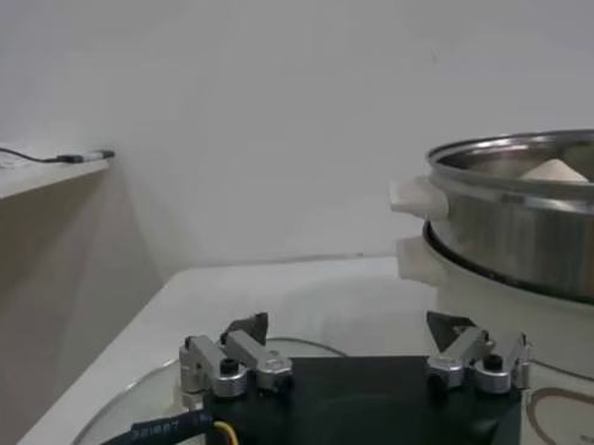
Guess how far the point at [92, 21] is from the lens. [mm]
670 mm
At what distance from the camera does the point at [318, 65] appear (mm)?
646 mm
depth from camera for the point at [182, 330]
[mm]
554 mm
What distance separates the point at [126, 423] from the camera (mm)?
396 mm
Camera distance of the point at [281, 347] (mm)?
479 mm
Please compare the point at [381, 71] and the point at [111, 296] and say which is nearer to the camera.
The point at [381, 71]
